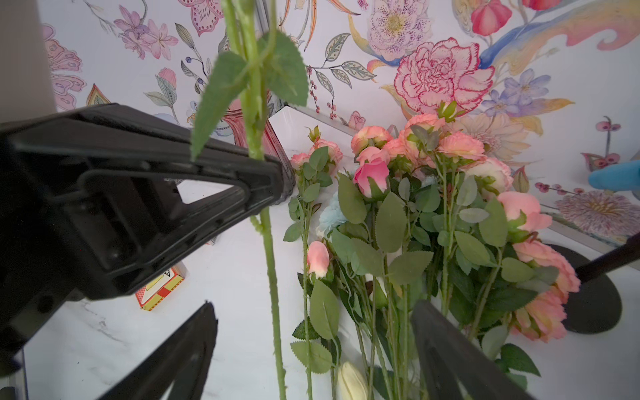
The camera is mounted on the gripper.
The blue bloom @ column 530, row 89: lateral and vertical shift needed to align the TCP? right 305 millimetres / up 67 millimetres
gripper pushed 160 millimetres where it points... still short of the blue bloom @ column 530, row 89? (yes/no) yes
